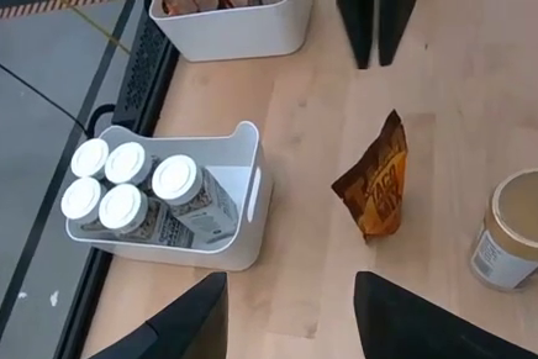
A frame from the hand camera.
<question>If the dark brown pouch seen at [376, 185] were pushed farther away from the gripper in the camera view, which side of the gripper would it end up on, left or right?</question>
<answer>right</answer>
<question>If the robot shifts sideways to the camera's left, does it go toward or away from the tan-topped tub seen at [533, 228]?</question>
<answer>away from</answer>
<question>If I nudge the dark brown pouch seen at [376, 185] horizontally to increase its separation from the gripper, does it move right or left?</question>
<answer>right</answer>
